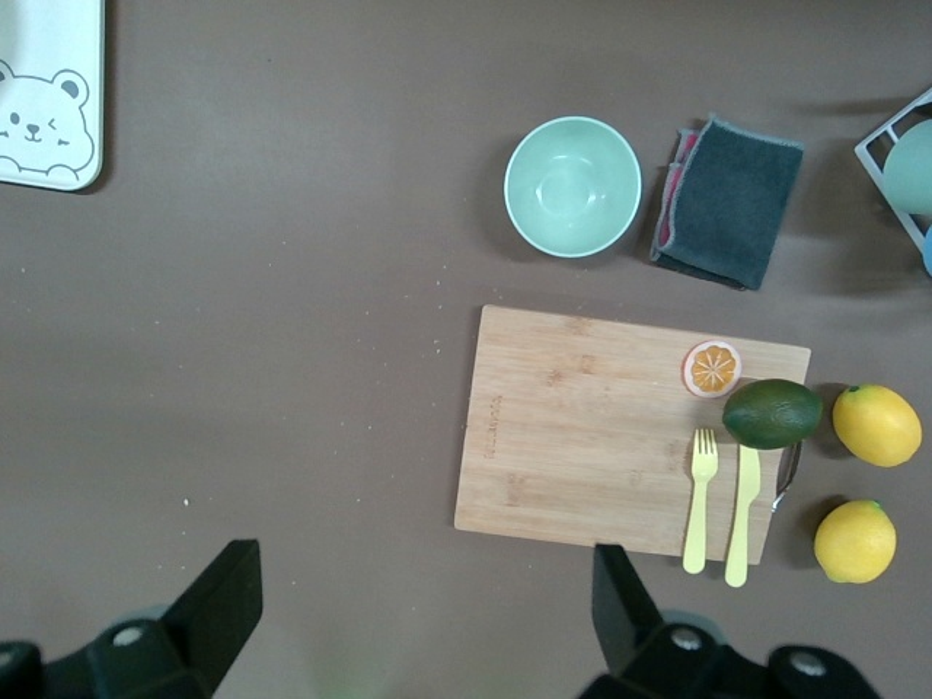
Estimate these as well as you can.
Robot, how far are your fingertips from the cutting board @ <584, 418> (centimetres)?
42.5 cm
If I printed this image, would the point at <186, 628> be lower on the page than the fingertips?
yes
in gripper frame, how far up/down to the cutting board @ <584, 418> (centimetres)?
down by 5.4 cm
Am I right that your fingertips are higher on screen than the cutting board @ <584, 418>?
no
